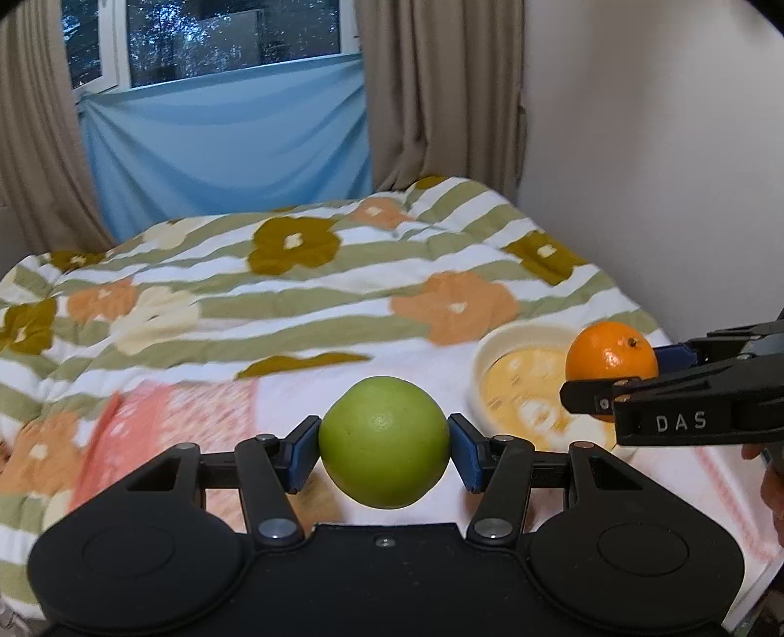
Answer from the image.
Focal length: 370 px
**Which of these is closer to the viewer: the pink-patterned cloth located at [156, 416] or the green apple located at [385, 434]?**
green apple

